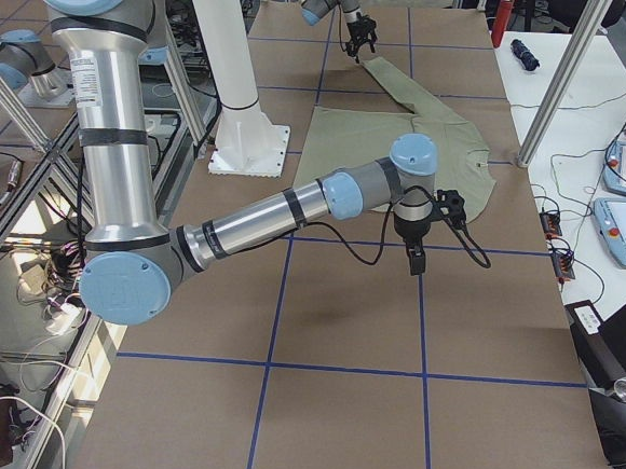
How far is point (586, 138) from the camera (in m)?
1.702
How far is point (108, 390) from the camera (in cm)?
98.3
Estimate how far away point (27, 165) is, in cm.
147.0
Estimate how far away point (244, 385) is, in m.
0.993
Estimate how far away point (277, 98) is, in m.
1.689
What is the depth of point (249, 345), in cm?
105.4
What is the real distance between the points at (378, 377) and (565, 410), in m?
0.451
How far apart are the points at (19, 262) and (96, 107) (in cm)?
204.8
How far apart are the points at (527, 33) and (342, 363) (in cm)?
215.0
